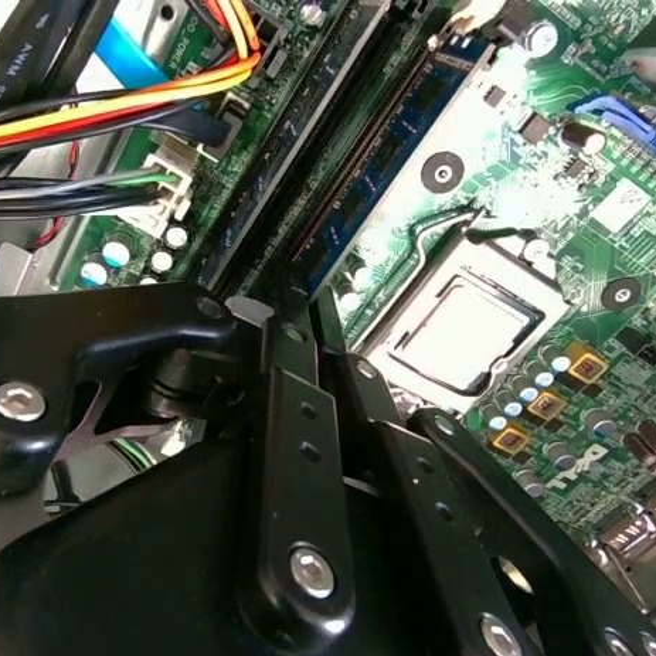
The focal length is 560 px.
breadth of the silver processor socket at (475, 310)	5.5 cm
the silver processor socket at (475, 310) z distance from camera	17.4 cm
